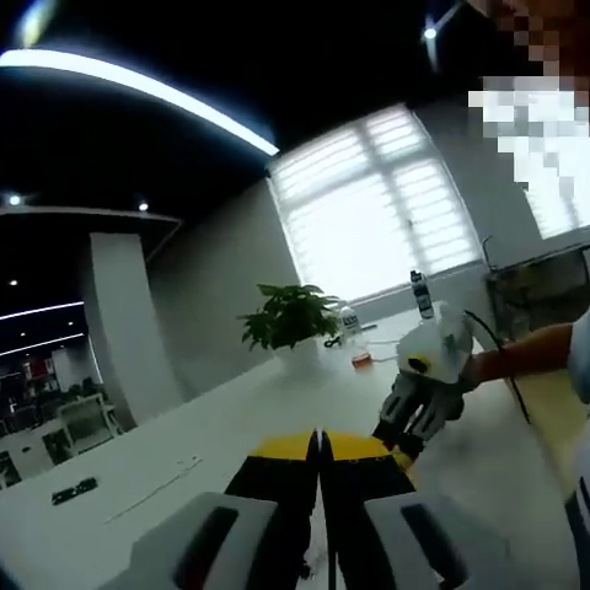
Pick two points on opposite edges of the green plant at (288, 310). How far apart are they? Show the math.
True size ≈ 21.9 cm
Edges: (288, 285), (288, 346)
Apparent size = 346 - 285 = 61 px
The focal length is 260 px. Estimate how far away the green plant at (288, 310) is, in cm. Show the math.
Distance from the camera = focal length · true size / apparent size = 260 · 21.9 / 61 = 93.3 cm
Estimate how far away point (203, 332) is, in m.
2.999
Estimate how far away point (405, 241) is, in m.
2.064
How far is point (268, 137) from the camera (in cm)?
220.9
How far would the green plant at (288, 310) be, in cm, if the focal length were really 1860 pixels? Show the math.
Distance from the camera = focal length · true size / apparent size = 1860 · 21.9 / 61 = 667.8 cm
